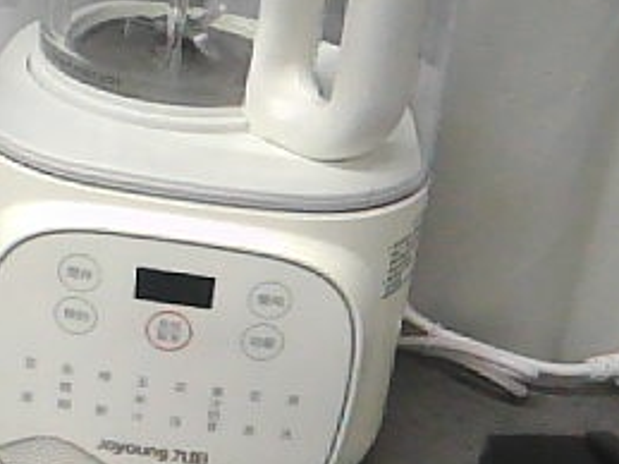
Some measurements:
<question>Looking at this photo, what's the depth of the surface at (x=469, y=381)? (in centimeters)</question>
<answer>approx. 66.1 cm</answer>
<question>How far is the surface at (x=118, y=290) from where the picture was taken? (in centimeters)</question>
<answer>approx. 44.2 cm</answer>
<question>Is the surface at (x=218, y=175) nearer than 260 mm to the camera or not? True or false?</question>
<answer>false</answer>
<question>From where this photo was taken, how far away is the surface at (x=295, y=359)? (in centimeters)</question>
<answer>approx. 45.9 cm</answer>
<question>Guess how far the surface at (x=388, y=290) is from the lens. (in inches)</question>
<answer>approx. 18.9 in</answer>
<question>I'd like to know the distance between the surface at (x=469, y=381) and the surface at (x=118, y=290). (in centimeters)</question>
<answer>approx. 27.7 cm</answer>
